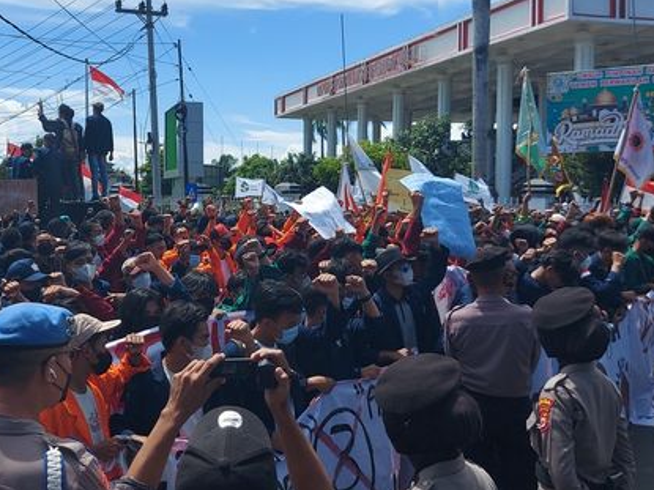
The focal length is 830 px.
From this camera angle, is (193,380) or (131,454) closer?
(193,380)

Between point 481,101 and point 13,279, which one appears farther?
point 481,101

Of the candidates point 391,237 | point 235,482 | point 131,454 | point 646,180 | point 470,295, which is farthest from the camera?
point 646,180

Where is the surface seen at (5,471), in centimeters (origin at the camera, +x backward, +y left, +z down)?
(-212, 83, 59)

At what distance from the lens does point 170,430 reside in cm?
196

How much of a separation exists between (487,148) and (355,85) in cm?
1849

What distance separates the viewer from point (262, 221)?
12.1 m

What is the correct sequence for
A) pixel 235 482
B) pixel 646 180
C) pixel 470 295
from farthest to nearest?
pixel 646 180 > pixel 470 295 > pixel 235 482

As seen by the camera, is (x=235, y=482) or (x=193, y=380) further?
(x=193, y=380)

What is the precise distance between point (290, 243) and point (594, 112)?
1828 centimetres

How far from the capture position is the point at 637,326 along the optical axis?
831 centimetres

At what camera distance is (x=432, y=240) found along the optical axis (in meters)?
7.27

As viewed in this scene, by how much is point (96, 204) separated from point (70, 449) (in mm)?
11277

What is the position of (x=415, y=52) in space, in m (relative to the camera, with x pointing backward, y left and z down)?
(-34.41, -3.58, -7.89)

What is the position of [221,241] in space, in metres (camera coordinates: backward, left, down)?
(-9.97, 1.27, -0.04)

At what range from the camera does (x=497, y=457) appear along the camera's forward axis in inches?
187

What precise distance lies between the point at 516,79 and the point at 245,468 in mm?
34387

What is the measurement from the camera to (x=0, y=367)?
7.55 feet

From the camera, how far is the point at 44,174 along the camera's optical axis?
15.1m

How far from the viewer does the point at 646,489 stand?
21.4 ft

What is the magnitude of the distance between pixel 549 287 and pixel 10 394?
196 inches

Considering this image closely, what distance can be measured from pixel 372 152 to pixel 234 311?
29370 millimetres

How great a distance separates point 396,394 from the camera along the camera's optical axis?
265 cm
